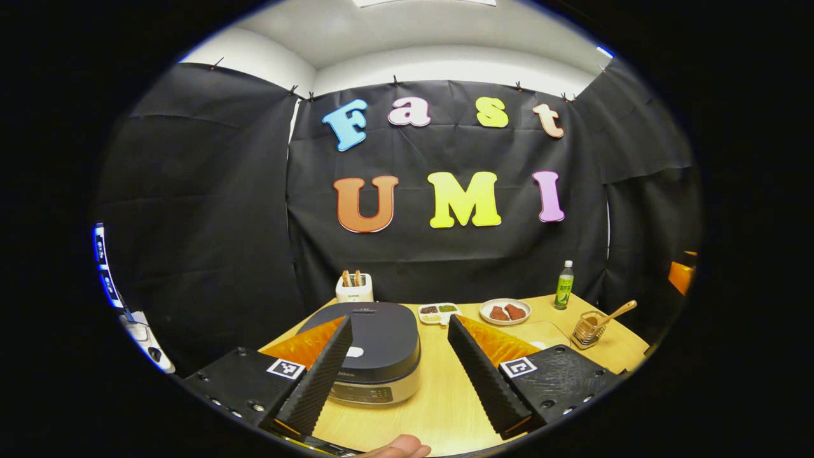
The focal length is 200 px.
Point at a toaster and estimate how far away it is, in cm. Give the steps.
Position in the image: (354, 288)
Opposite edges: (335, 286), (372, 286)
Span in pixels = 372 - 335 = 37 px
Physical span: about 12.0 cm
Depth = focal length * physical span / span in pixels = 200 * 12.0 / 37 = 64.9 cm
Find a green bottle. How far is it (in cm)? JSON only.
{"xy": [563, 285], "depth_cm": 56.1}
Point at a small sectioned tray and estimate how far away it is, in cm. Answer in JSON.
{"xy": [439, 312], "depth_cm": 70.9}
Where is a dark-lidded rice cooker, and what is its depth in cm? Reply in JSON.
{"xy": [375, 356], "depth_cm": 22.6}
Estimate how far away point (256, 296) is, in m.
0.69
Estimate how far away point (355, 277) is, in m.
0.68
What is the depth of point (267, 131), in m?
0.72
